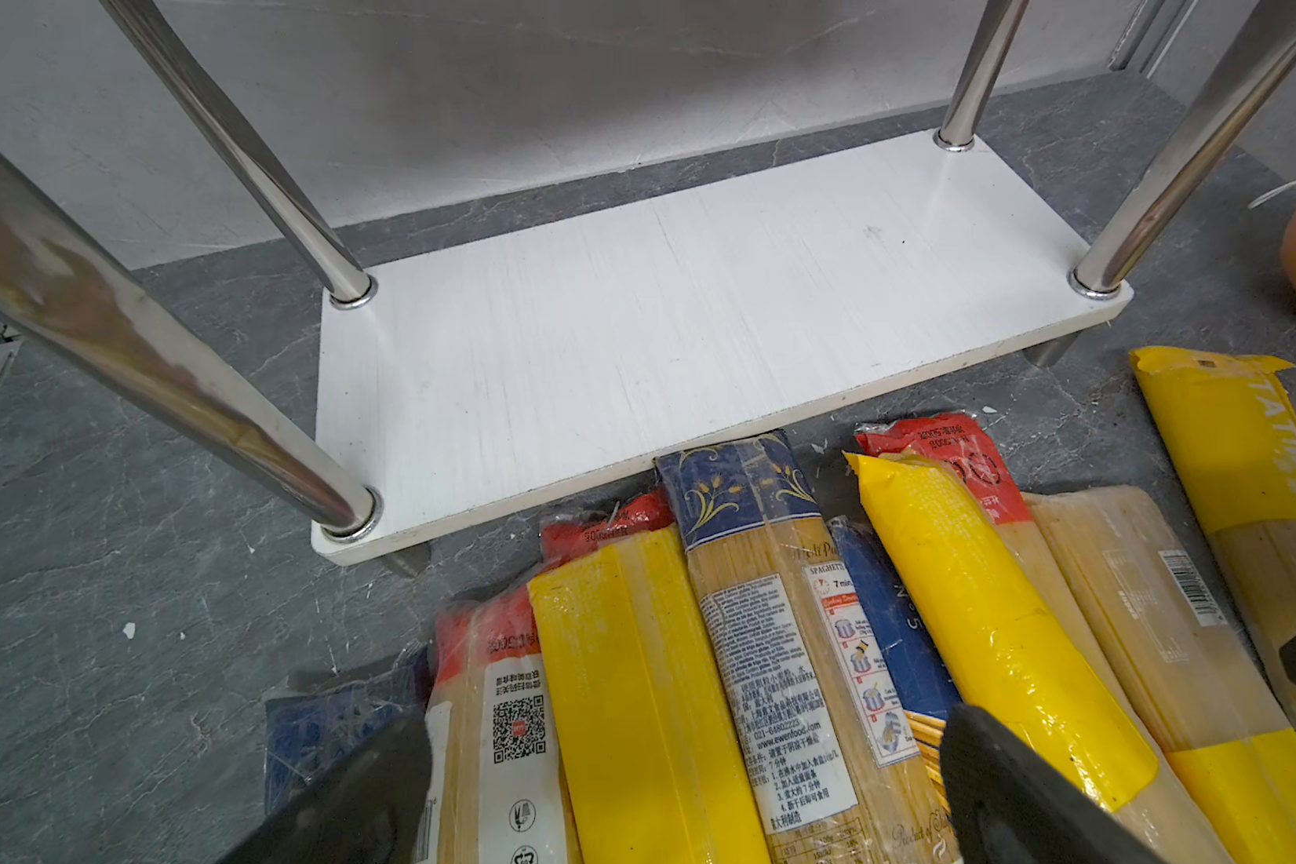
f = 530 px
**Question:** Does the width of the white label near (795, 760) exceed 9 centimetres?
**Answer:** no

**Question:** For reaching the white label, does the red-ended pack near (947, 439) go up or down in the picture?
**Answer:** down

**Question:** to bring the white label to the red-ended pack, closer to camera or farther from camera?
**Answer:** farther

